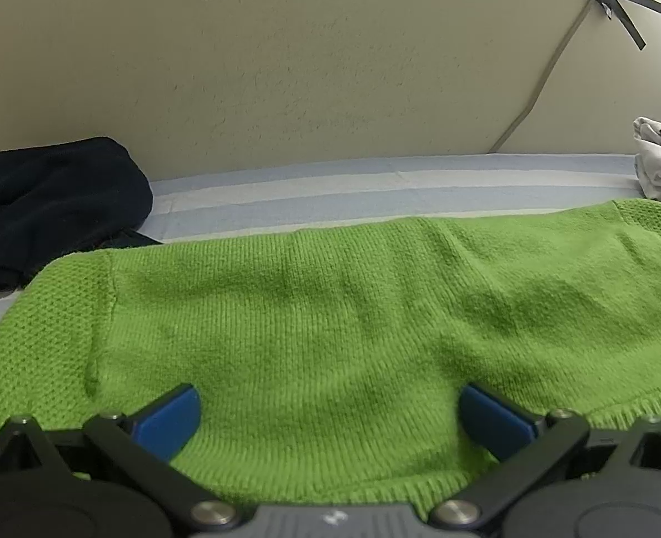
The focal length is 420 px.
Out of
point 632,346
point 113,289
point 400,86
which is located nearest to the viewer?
point 632,346

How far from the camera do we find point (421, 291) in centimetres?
17.3

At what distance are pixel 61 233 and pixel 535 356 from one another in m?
0.314

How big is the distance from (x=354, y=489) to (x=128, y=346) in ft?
0.355

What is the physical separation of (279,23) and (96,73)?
0.207 metres

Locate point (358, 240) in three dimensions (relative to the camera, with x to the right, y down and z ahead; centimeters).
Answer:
(1.3, -1.4, 20.0)

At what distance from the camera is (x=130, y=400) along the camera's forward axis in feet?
0.460

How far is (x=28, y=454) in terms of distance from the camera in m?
0.075

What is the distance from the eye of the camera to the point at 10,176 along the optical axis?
0.313 m

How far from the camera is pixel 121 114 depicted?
0.407m

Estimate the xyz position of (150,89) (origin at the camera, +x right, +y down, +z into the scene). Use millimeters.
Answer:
(-194, -197, 399)

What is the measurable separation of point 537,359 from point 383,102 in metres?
0.380

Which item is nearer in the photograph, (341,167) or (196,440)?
(196,440)

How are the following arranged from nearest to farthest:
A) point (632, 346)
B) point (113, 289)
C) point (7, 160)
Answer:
point (632, 346), point (113, 289), point (7, 160)

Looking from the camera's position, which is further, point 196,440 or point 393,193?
point 393,193

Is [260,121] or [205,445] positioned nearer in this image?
[205,445]

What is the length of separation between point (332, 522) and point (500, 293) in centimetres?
13.1

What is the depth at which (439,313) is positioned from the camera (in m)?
0.163

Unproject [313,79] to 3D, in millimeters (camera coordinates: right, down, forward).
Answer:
(-19, -205, 424)

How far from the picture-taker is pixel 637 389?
0.117 metres

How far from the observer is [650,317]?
149mm

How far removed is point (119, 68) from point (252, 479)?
44.0cm

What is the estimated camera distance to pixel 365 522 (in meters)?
0.057
